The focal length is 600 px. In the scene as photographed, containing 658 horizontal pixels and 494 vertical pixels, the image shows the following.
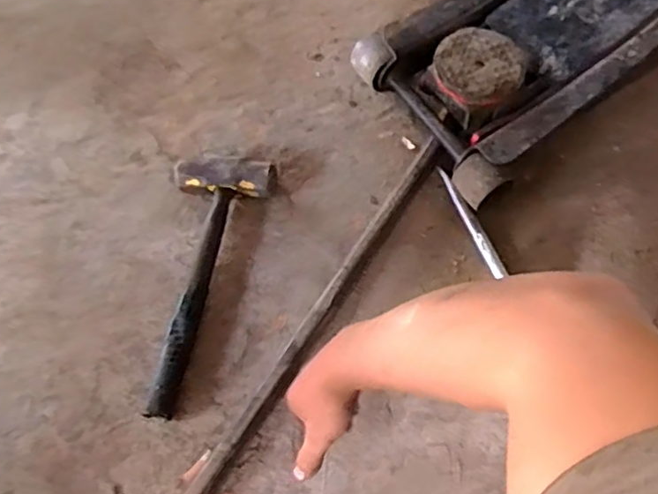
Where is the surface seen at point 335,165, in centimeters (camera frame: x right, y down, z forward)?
(1.1, -10.2, 77.2)

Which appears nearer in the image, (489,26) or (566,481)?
(566,481)

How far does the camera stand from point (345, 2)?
2.968ft

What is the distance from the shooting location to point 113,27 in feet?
2.974

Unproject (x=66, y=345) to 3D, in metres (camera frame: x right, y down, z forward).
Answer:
(-0.287, 0.111, 0.715)

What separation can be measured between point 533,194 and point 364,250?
22.2 cm

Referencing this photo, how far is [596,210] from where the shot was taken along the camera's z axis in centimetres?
71.4

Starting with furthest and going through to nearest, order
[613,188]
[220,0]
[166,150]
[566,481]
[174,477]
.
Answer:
[220,0] > [166,150] > [613,188] > [174,477] > [566,481]

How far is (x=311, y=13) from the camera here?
0.898m

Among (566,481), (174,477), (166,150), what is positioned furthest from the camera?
(166,150)

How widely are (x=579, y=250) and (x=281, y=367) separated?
1.215 feet

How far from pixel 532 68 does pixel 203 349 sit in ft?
1.692

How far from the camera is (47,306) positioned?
0.743m

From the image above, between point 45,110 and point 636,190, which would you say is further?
point 45,110

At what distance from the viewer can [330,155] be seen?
0.780 m

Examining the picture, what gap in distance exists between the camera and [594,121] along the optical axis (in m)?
0.758

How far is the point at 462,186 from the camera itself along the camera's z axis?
2.289ft

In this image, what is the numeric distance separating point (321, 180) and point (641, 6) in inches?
17.77

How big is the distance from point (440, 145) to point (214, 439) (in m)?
0.433

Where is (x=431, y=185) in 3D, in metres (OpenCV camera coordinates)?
(0.131, -0.077, 0.752)

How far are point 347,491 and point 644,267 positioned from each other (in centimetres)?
42.7

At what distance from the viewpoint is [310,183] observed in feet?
2.531
